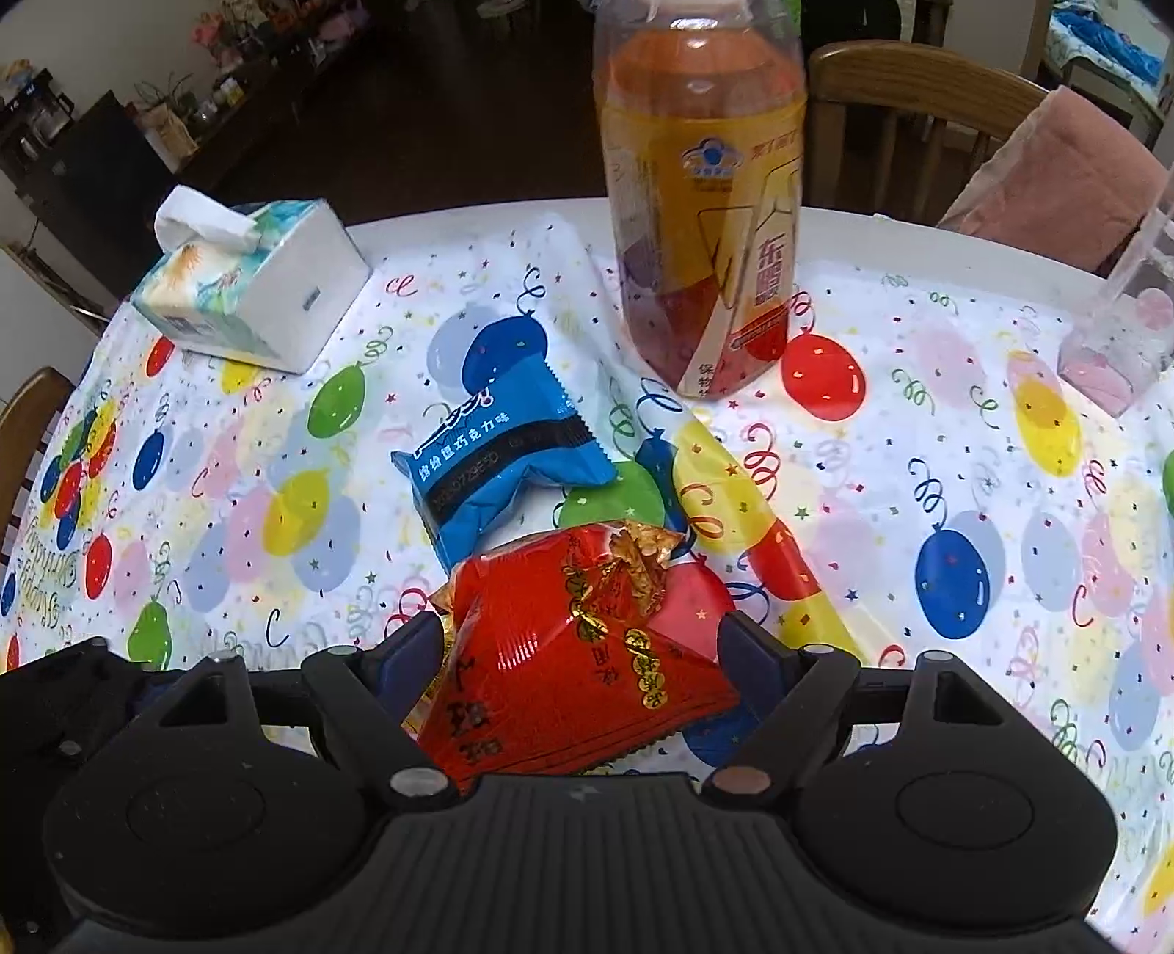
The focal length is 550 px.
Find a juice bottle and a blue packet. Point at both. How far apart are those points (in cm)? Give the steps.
Juice bottle: at (698, 84), depth ≈ 11.2 cm
Blue packet: at (519, 432), depth ≈ 21.1 cm
Gap in the image plane ≈ 9.9 cm
Depth gap = 21.1 - 11.2 = 9.9 cm
Total distance = √(gap in the image plane² + depth gap²) = √(9.9² + 9.9²) = 14.0 cm
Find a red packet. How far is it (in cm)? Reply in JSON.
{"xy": [560, 680], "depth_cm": 14.6}
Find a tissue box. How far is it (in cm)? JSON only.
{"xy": [271, 306], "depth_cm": 25.0}
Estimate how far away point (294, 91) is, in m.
2.021
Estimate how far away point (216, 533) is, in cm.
25.9
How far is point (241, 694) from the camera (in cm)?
6.9
